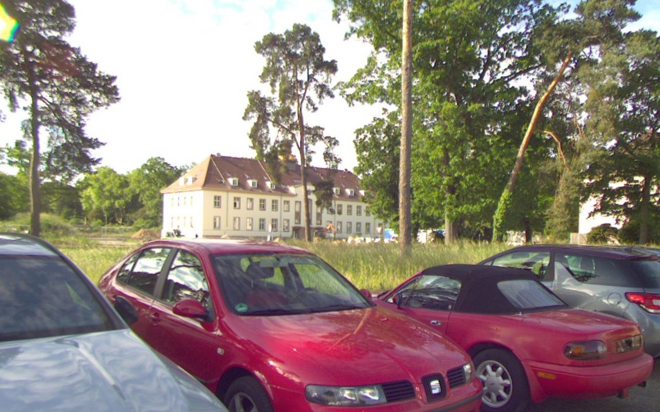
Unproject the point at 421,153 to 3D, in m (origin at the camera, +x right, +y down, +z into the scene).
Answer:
(7.61, -4.18, 48.40)

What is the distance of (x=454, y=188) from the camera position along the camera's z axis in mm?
48315

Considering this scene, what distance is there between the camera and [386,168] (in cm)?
7239

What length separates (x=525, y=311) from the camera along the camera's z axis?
5066mm

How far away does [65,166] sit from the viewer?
150 ft

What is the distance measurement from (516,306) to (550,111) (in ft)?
141

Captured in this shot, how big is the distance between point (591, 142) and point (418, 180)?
13.4 meters

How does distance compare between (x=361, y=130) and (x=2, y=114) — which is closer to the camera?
(x=2, y=114)

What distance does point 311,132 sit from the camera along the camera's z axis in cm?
5747

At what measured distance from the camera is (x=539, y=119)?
148 ft

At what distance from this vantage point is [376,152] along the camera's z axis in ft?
239

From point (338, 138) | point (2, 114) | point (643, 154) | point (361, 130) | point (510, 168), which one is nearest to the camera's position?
point (2, 114)

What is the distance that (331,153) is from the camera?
58356 mm

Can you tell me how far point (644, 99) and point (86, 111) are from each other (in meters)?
50.2

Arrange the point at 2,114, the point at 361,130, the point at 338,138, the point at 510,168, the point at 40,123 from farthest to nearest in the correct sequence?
1. the point at 361,130
2. the point at 338,138
3. the point at 510,168
4. the point at 2,114
5. the point at 40,123

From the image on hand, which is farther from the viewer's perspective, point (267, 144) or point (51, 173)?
point (267, 144)

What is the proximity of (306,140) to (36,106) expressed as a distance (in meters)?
26.0

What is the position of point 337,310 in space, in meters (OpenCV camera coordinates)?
(0.06, 0.74, 4.23)

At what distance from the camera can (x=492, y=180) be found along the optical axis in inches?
1859

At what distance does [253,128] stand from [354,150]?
21804 mm

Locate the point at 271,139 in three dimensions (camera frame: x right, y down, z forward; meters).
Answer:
(-5.80, -6.34, 57.98)

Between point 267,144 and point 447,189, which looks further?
point 267,144

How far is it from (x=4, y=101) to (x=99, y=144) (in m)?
8.51
